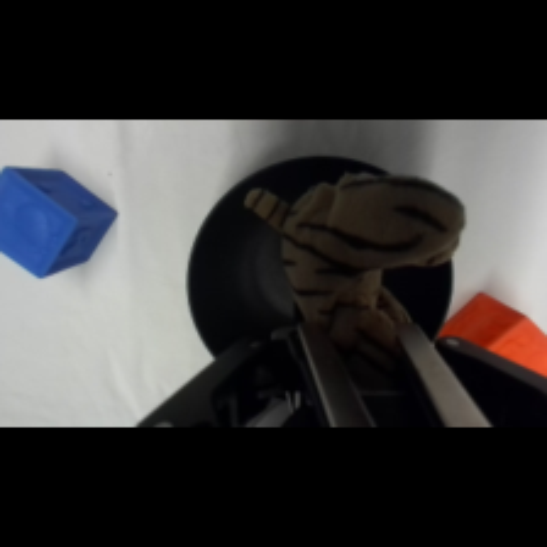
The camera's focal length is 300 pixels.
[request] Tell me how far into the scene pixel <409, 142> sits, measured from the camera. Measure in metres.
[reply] Roughly 0.229 meters.
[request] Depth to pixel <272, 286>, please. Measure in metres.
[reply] Roughly 0.260 meters.
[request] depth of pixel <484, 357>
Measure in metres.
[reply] Roughly 0.096 meters.
